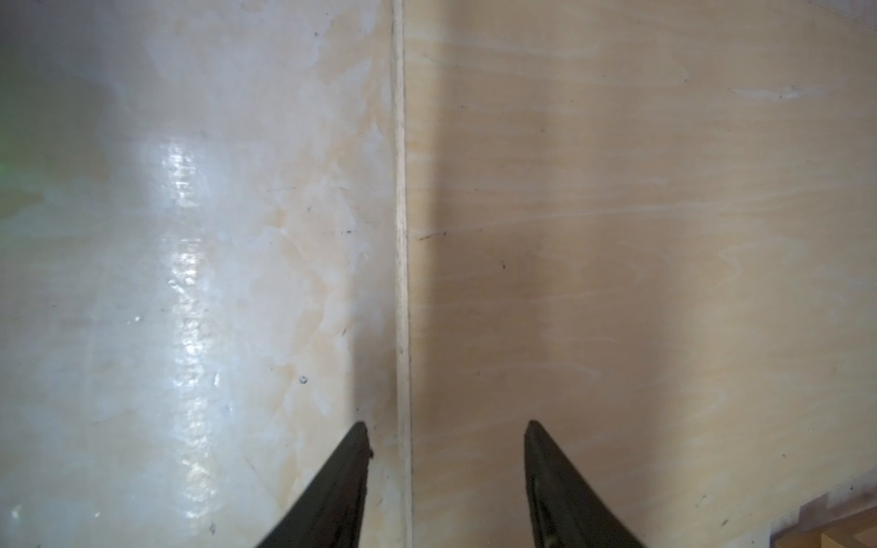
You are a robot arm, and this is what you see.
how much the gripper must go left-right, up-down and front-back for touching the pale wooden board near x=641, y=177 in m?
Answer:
Roughly 0.097 metres to the right, 0.058 metres up and 0.092 metres forward.
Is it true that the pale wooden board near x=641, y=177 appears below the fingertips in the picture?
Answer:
No.
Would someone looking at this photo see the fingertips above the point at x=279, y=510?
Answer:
Yes.
